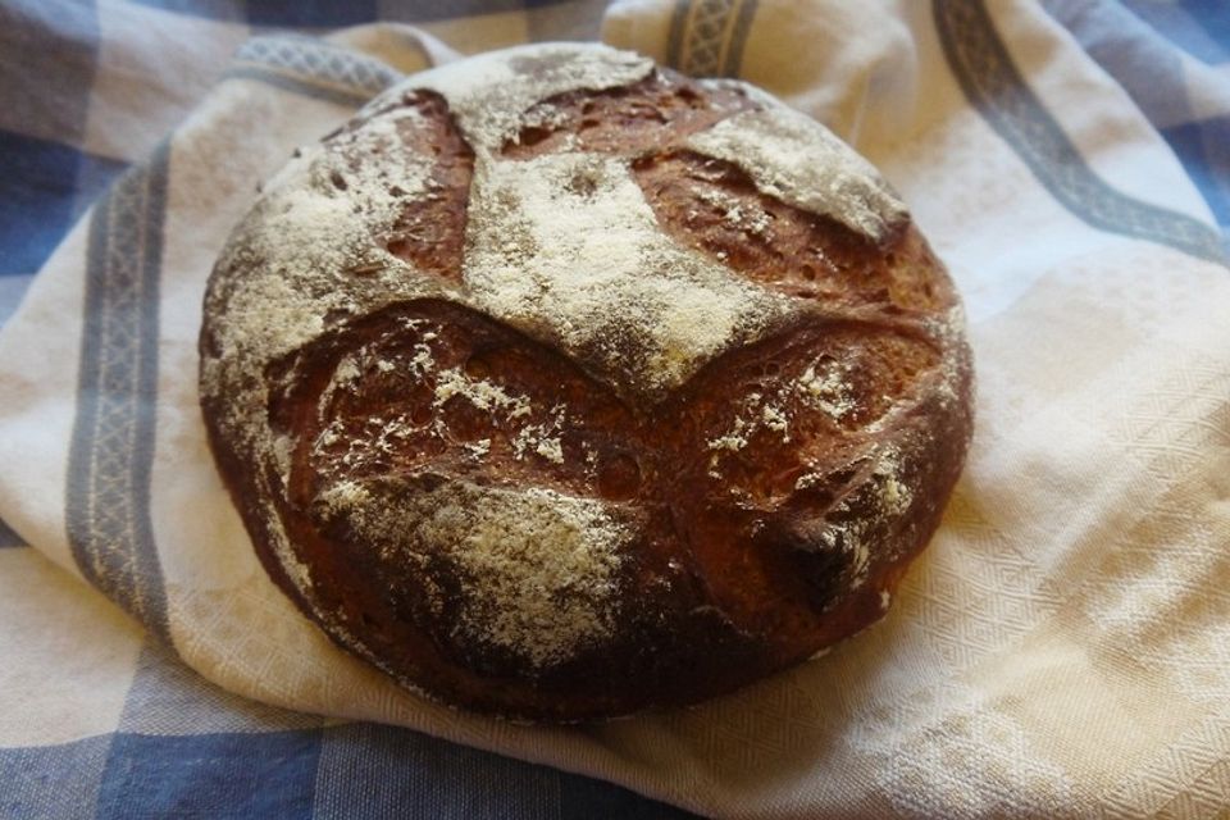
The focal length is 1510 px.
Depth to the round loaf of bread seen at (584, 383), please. 16.7 inches
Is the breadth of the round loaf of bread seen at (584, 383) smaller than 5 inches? nope
